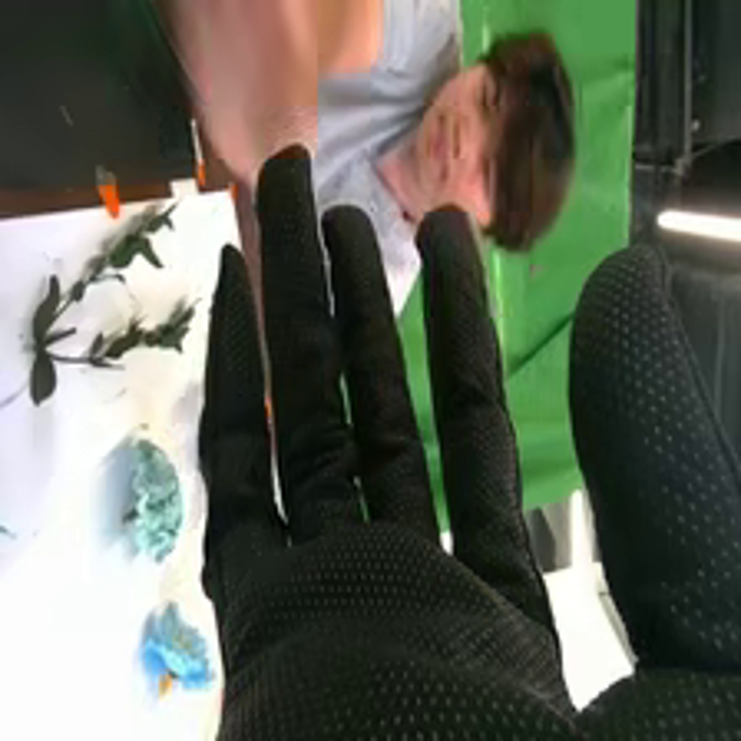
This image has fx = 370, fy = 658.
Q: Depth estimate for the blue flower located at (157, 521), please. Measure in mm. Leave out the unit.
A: 235
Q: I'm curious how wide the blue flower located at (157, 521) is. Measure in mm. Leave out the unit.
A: 28
